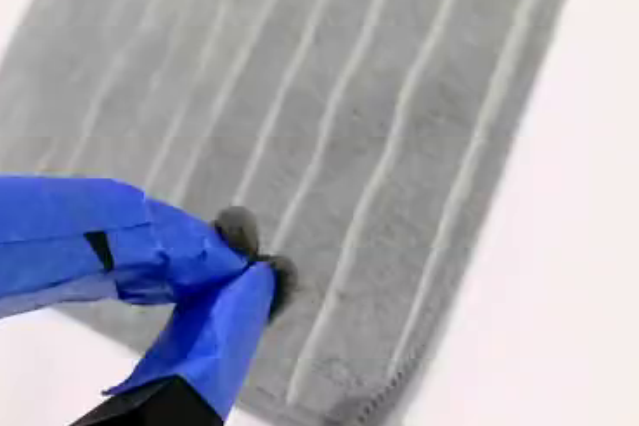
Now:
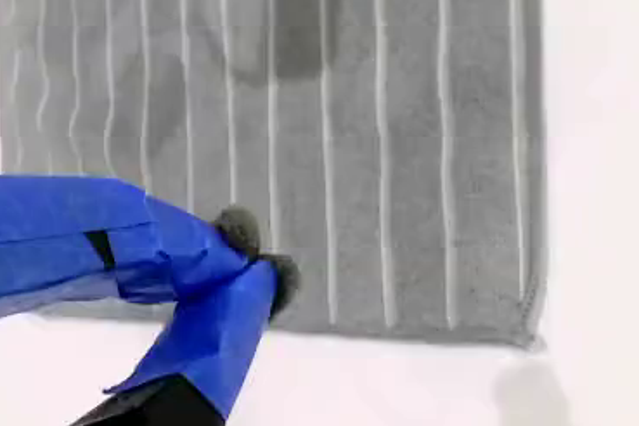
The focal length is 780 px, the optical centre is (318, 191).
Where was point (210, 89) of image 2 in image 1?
[182, 50]
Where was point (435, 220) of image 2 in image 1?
[331, 249]
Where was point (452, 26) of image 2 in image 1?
[443, 31]
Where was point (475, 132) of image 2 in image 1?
[417, 156]
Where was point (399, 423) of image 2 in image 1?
out of view
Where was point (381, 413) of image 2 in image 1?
out of view
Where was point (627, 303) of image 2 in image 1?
out of view
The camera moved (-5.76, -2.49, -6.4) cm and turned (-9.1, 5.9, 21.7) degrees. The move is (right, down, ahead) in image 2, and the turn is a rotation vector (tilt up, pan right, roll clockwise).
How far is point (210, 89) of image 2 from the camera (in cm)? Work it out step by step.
Same point in image 1: (182, 50)
Lens distortion: small
Corrected for the turn = (182, 50) rotated by (9.1, -5.9, -21.7) degrees = (22, -4)
Disparity in x = 22 - 210 = -188 px
Pixels from centre = 22 - 318 = -296 px
Depth = (focal length * move right - pixels from centre * move ahead) / disparity = (780 * (-5.76) - (-296) * (-6.4)) / (-188) = (-4492.8 - 1894.4) / (-188) = -6387.2 / (-188) = 34.0 cm
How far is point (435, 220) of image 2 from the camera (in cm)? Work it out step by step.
Same point in image 1: (331, 249)
Lens distortion: small
Corrected for the turn = (331, 249) rotated by (9.1, -5.9, -21.7) degrees = (250, 134)
Disparity in x = 250 - 435 = -185 px
Pixels from centre = 250 - 318 = -68 px
Depth = (focal length * move right - pixels from centre * move ahead) / disparity = (780 * (-5.76) - (-68) * (-6.4)) / (-185) = (-4492.8 - 435.2) / (-185) = -4928 / (-185) = 26.6 cm
